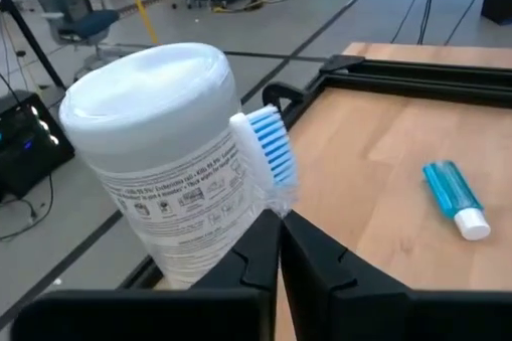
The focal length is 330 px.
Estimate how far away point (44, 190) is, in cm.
201.2
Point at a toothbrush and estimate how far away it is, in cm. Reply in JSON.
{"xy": [258, 128], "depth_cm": 10.4}
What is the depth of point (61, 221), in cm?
174.8
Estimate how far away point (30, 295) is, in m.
1.416
